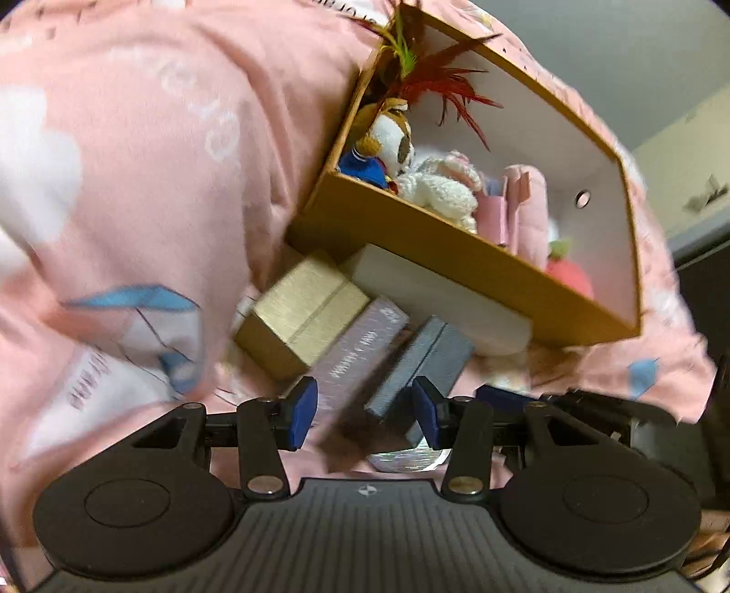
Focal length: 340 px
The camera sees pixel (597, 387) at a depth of 0.28 m.
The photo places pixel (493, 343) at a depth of 0.26 m.
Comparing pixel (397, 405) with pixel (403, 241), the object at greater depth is pixel (403, 241).
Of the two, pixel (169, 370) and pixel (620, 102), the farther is pixel (620, 102).
